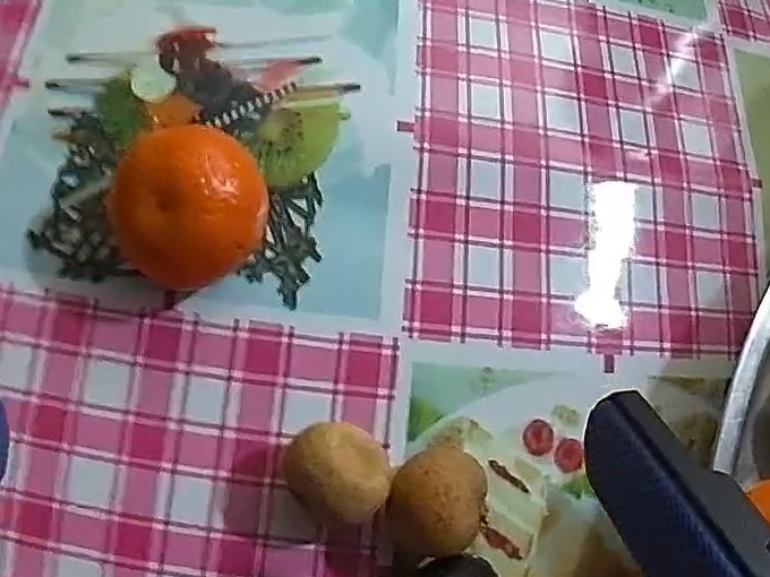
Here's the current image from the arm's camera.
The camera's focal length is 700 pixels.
What width must the gripper clear to close on the orange at (187, 194)?
(a) 6.0 cm
(b) 9.6 cm
(c) 2.4 cm
(d) 3.8 cm
=> (d)
